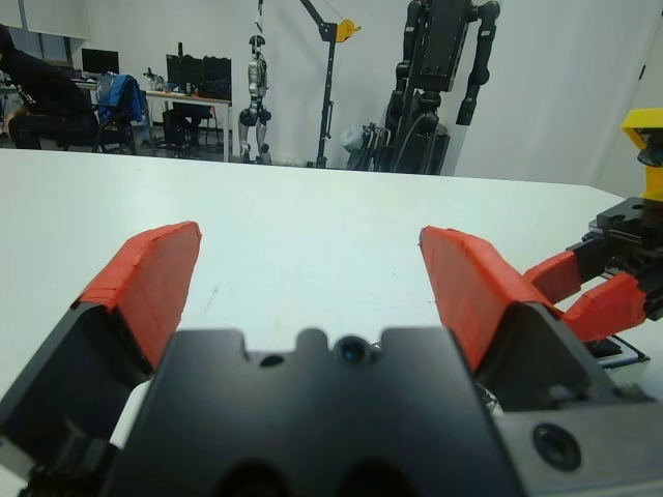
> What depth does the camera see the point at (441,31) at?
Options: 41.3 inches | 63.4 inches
41.3 inches
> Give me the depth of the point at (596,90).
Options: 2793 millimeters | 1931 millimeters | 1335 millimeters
1931 millimeters
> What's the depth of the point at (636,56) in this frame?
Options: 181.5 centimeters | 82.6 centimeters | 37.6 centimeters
181.5 centimeters
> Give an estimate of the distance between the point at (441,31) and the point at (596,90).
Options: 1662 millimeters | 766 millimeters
1662 millimeters
